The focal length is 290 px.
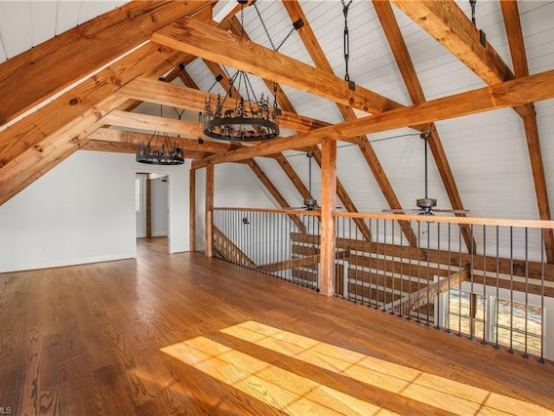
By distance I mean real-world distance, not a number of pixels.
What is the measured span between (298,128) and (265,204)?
480cm

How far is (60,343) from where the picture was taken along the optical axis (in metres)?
2.57

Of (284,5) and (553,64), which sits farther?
(284,5)

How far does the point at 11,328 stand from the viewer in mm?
2885

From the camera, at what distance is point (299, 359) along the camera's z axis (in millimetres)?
2245

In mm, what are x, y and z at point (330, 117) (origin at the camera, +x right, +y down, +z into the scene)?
(959, -1623, 5203)

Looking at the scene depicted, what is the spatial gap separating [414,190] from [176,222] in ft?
17.9

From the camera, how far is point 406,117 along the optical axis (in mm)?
3348

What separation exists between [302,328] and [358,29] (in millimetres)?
3614

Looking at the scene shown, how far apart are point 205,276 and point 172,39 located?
3.76m

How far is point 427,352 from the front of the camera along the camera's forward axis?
233 cm

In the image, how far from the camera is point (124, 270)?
5.30 metres

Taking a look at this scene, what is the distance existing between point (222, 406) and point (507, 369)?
203 centimetres

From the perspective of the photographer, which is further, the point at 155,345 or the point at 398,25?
the point at 398,25

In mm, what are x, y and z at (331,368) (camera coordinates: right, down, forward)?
(398, 1178, 2122)

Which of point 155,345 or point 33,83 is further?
point 155,345

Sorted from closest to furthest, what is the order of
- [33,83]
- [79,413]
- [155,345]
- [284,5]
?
[33,83], [79,413], [155,345], [284,5]

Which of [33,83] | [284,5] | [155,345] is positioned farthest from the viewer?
[284,5]

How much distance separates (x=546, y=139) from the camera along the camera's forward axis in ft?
11.9

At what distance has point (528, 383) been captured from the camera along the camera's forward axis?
1.92m

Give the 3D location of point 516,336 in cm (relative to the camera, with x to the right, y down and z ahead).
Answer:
(502, 269, 599)

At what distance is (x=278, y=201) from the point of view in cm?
884

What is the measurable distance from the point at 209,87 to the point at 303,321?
5.10m
